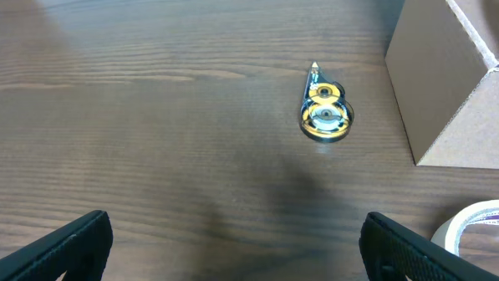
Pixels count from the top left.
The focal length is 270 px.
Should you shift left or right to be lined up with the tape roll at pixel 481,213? Right.
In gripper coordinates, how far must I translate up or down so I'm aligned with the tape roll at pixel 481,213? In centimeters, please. 4.9cm down.
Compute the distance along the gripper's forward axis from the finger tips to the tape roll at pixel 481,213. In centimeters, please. 5.8cm.
